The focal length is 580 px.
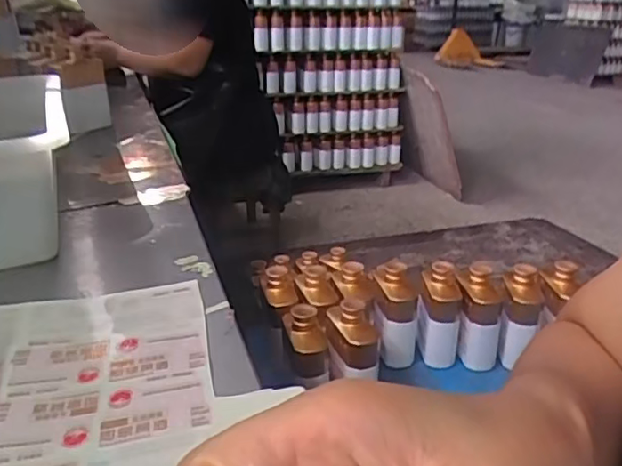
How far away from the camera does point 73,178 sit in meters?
0.920

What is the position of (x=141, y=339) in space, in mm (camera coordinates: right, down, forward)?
(-143, 90, 490)

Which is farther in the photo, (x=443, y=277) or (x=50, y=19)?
(x=50, y=19)

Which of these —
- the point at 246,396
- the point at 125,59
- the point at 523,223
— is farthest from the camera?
the point at 523,223

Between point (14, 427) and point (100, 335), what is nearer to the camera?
point (14, 427)

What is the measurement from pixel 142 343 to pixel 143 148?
0.679m

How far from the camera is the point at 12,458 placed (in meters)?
0.371

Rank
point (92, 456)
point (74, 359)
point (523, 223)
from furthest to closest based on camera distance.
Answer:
point (523, 223) → point (74, 359) → point (92, 456)

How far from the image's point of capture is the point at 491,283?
38.80 inches

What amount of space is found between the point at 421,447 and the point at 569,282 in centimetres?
95.2

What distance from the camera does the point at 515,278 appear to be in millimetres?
975

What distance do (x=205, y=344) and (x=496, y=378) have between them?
67.8 centimetres

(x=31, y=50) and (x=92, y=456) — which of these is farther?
(x=31, y=50)

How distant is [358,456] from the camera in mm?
145

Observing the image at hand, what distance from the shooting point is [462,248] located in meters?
1.939

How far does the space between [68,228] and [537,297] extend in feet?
2.459

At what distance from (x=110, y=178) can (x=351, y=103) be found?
2.128 metres

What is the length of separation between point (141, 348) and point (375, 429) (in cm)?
36.8

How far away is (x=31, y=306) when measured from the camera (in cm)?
54.3

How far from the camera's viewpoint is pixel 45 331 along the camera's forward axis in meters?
0.504

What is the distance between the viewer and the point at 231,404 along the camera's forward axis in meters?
0.410

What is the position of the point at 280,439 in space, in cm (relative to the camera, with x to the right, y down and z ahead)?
(-0.8, 5.2, 14.5)

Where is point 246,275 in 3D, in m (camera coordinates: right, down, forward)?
(-0.169, 0.110, 1.511)
